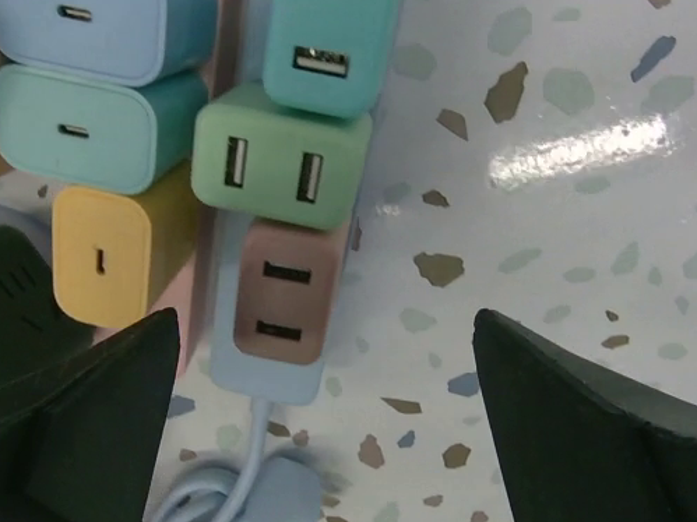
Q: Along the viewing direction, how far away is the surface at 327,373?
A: The range from the camera to the surface at 327,373 is 24.3 cm.
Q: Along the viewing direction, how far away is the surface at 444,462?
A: The range from the camera to the surface at 444,462 is 25.9 cm.
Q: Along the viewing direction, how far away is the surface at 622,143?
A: The range from the camera to the surface at 622,143 is 19.1 cm.
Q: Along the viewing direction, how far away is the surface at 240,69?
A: The range from the camera to the surface at 240,69 is 17.5 cm.
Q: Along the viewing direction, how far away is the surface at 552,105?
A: The range from the camera to the surface at 552,105 is 18.7 cm.
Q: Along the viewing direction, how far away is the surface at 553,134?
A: The range from the camera to the surface at 553,134 is 19.1 cm.
